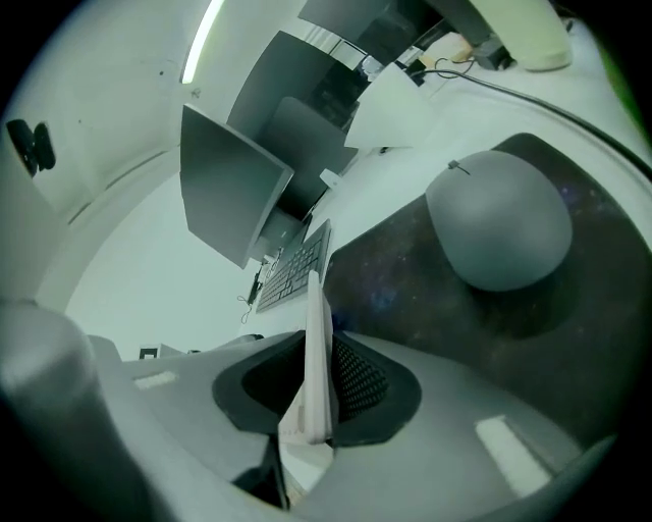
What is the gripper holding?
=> It seems to be holding a thin, pale, flat object upright between its black fingers.
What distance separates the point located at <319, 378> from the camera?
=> 69mm
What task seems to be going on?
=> The gripper seems to be moving a thin, pale object at a desk, though the goal isn't clear.
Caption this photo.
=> A fisheye view from a gripper over a white desk with monitors, a keyboard and a rounded grey object on a dark mat.
